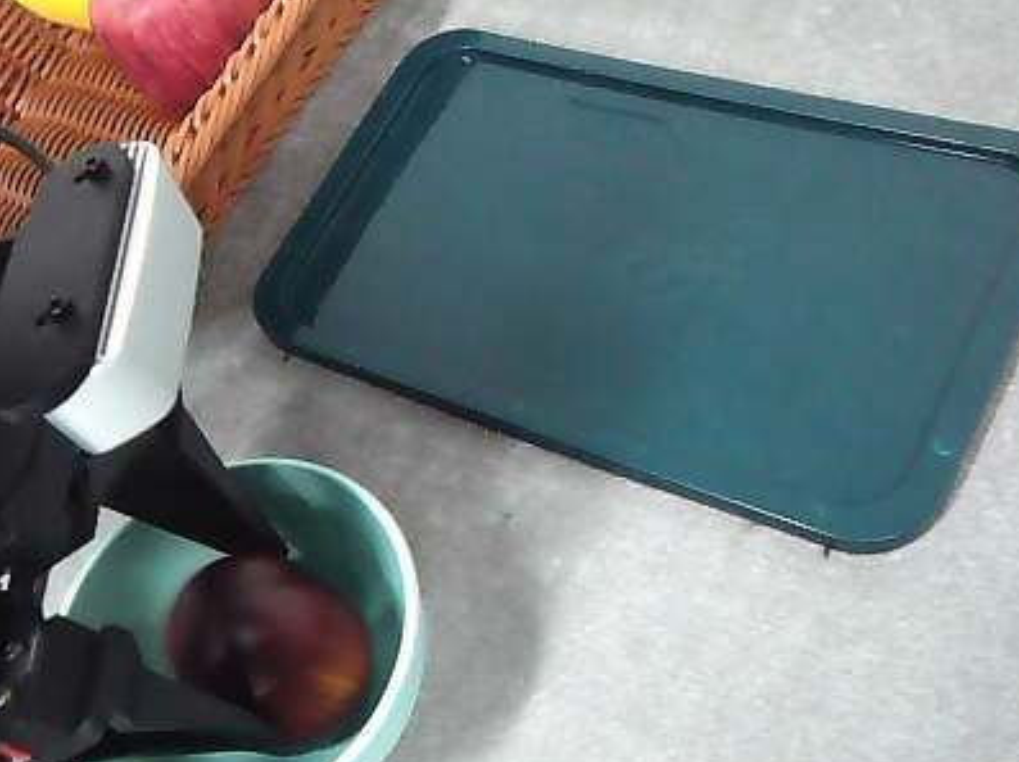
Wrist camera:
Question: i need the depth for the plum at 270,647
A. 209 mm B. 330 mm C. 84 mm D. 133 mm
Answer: B

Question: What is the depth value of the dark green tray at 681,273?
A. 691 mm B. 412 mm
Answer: B

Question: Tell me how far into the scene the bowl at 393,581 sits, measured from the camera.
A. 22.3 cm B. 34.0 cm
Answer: B

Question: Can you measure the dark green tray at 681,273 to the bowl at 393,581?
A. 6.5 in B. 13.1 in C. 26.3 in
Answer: A

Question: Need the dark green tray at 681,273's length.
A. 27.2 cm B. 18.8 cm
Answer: A

